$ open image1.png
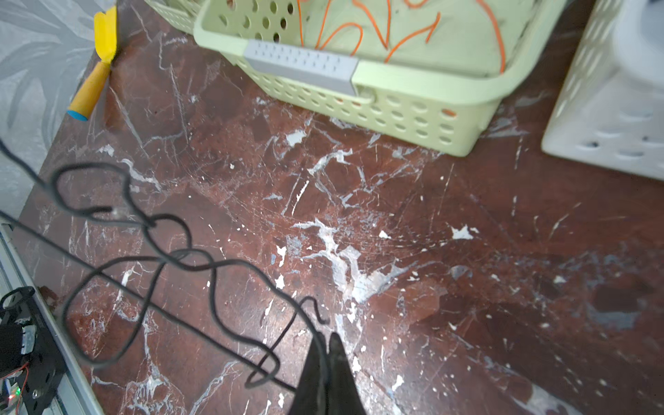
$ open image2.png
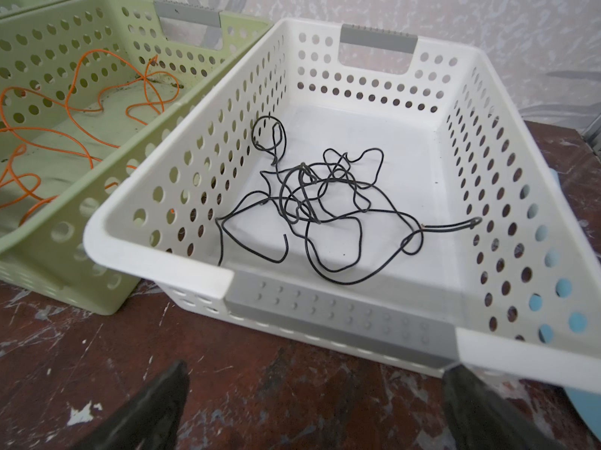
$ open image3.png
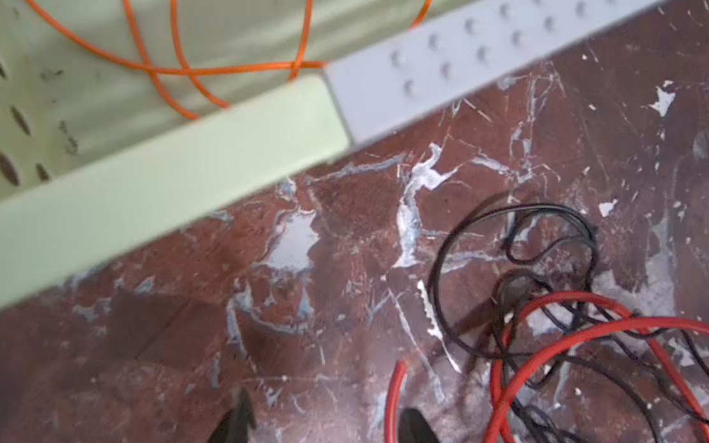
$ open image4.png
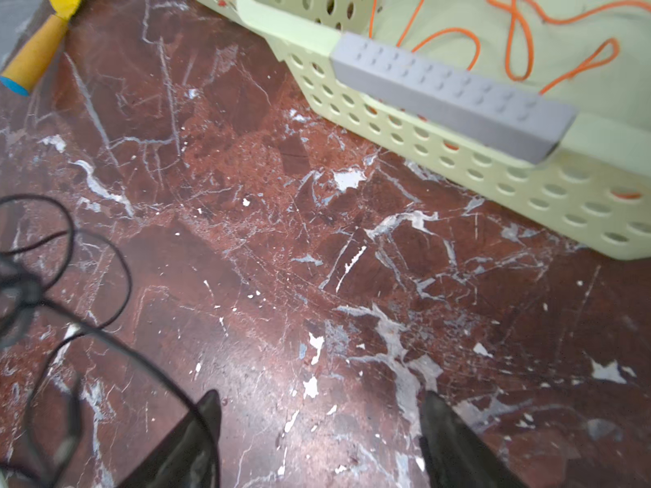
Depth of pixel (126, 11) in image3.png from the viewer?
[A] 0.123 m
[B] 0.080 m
[A] 0.123 m
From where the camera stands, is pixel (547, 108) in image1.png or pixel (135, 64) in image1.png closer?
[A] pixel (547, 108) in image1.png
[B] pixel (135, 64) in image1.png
[A] pixel (547, 108) in image1.png
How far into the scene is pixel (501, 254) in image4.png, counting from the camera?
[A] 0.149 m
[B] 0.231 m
[A] 0.149 m
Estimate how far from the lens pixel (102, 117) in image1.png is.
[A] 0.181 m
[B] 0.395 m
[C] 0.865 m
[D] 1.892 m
[B] 0.395 m
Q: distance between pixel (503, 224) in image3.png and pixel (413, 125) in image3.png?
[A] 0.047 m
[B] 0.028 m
[A] 0.047 m
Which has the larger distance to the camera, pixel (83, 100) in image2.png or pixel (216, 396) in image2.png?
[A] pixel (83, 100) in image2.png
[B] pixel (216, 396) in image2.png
[A] pixel (83, 100) in image2.png
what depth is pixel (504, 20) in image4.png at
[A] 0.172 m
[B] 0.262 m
[A] 0.172 m
